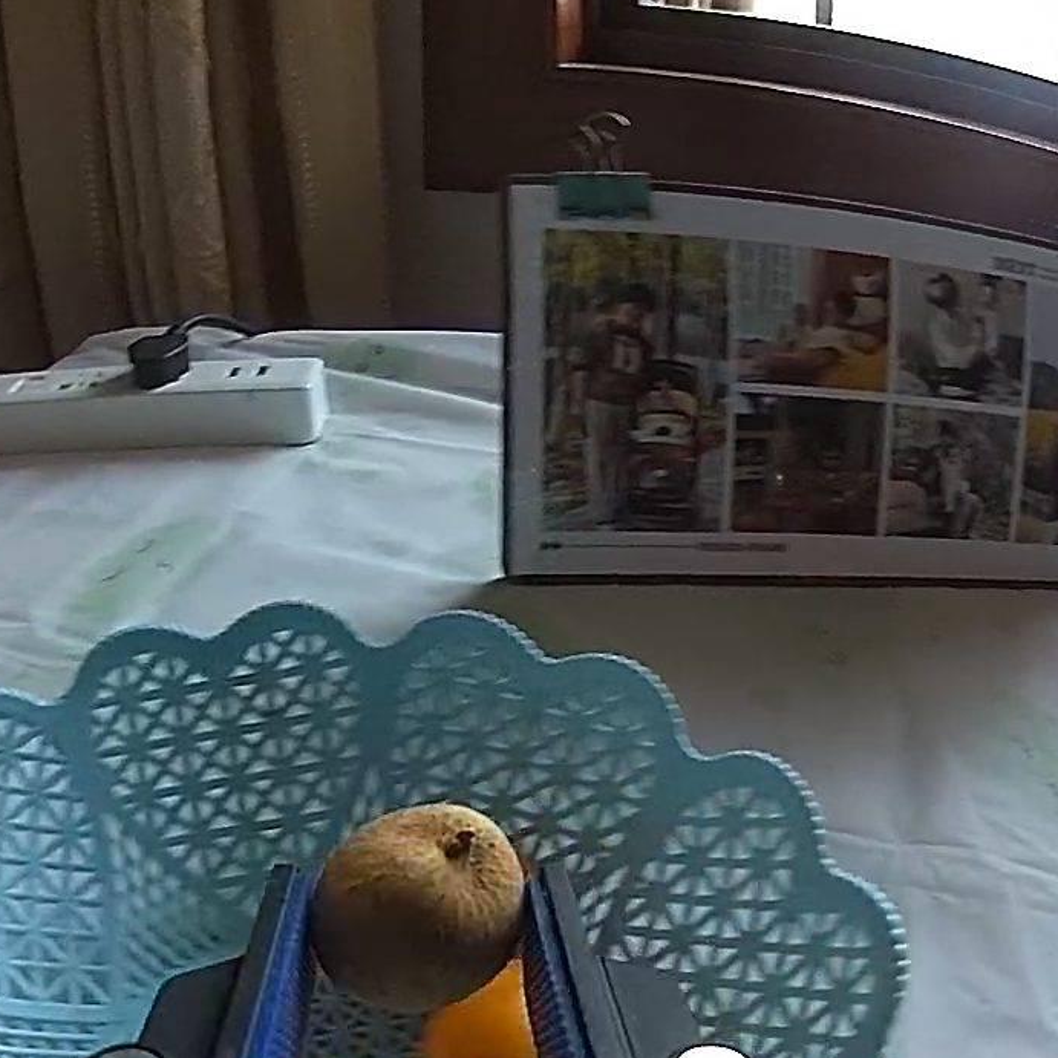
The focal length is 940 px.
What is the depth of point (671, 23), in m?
0.680
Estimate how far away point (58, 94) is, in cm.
60.9
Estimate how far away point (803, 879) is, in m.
0.165
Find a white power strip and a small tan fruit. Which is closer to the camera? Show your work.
White power strip: at (247, 400), depth ~ 42.3 cm
Small tan fruit: at (417, 911), depth ~ 11.0 cm
Compare the depths: 11.0 < 42.3
Closer: small tan fruit
